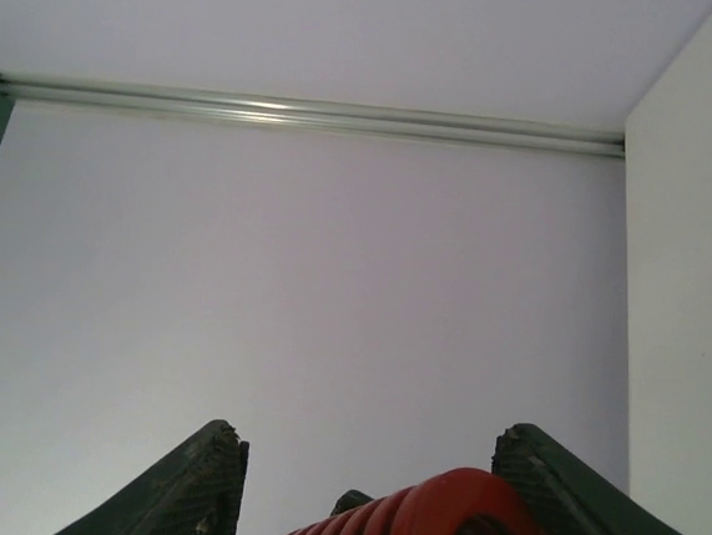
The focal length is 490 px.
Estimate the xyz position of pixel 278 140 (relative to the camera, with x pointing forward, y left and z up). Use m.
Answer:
(0.728, 0.114, 0.188)

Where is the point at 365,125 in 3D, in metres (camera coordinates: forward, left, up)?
(0.716, -0.015, 0.207)

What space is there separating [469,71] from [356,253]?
274mm

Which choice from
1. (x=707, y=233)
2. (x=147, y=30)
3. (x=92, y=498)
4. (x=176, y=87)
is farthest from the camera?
(x=176, y=87)

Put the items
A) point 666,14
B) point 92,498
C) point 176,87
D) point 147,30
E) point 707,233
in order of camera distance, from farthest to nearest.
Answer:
point 176,87 > point 147,30 > point 92,498 > point 666,14 > point 707,233

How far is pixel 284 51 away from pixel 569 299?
489 millimetres

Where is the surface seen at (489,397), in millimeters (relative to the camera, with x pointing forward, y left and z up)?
(588, -163, -158)

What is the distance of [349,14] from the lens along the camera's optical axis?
564 millimetres

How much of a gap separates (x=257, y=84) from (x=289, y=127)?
0.248 feet

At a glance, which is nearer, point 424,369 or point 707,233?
point 707,233

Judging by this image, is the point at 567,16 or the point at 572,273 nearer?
the point at 567,16

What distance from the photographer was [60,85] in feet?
2.519

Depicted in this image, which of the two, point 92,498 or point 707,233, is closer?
point 707,233

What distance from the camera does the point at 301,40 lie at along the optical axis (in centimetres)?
61.6

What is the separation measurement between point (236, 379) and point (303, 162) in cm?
31.8

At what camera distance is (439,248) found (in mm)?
656

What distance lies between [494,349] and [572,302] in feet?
0.400

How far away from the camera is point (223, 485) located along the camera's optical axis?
85mm

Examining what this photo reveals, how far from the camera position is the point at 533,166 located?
0.692 m

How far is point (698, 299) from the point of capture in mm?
447

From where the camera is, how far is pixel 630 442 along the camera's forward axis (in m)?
0.543

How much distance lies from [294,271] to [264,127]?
236 mm

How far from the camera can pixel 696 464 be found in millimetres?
418
